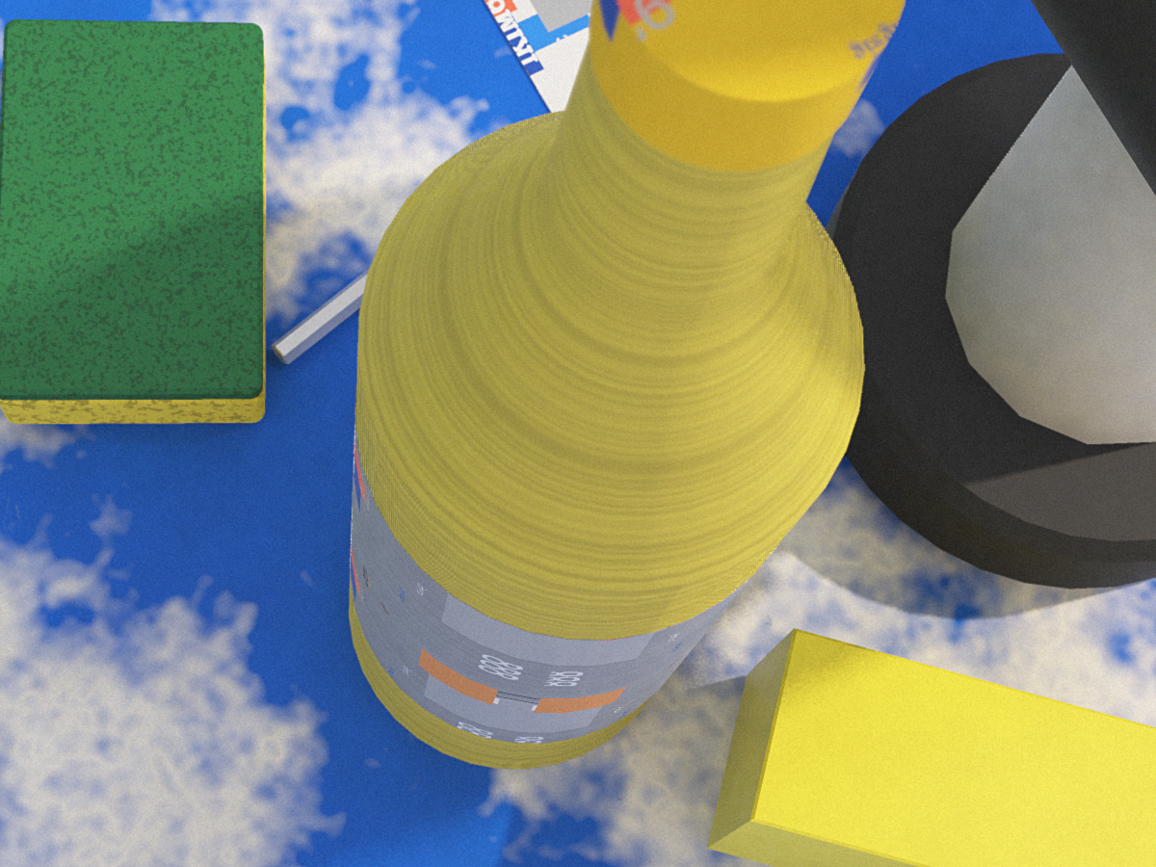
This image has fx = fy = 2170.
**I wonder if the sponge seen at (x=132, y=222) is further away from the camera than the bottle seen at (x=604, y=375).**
yep

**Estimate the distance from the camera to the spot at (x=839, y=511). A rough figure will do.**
516 millimeters

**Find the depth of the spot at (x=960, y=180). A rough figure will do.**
505 millimeters

